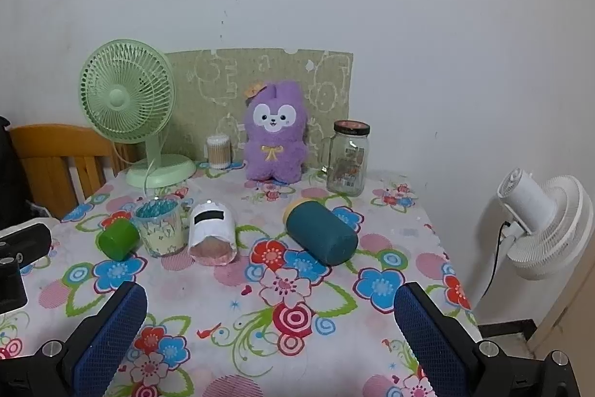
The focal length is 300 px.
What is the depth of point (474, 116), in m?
0.600
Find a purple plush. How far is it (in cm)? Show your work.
Location: (276, 115)
Endpoints: (246, 131), (303, 131)
Apparent size = 303 - 246 = 57 px
True size ≈ 12.3 cm
Distance from the camera = focal length × true size / apparent size = 300 × 12.3 / 57 = 64.7 cm
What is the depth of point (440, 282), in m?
0.361
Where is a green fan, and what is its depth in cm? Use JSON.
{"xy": [126, 80], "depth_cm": 47.8}
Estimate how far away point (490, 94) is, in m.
0.566
